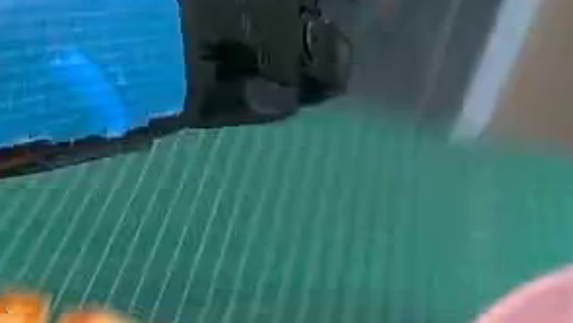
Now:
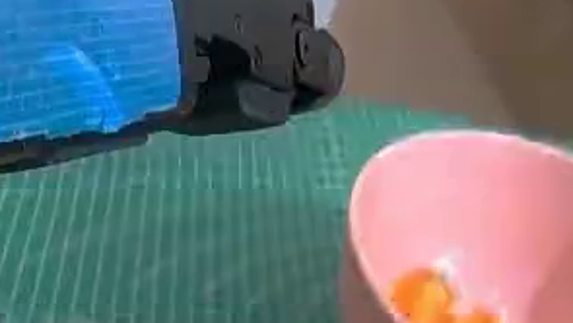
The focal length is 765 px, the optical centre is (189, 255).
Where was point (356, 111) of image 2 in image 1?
[524, 173]
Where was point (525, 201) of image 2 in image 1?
out of view
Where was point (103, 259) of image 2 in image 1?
out of view
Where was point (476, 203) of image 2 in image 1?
out of view
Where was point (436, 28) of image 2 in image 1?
out of view
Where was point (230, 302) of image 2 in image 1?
out of view
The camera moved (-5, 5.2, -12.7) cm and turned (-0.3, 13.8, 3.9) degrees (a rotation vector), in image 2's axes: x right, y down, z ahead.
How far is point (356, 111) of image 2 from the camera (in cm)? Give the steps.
Same point in image 1: (524, 173)
Lens distortion: small
Corrected for the turn = (524, 173) rotated by (0.3, -13.8, -3.9) degrees = (316, 160)
Disparity in y = 160 - 111 = 49 px
Pixels from centre = 160 - 255 = -95 px
Depth = (focal length * move down - pixels from centre * move ahead) / disparity = (765 * 5.2 - (-95) * (-12.7)) / 49 = (3978 - 1206.5) / 49 = 2771.5 / 49 = 56.6 cm
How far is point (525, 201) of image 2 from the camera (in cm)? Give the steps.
Same point in image 1: out of view, so can't triangulate
Estimated depth ≈ 38.0 cm
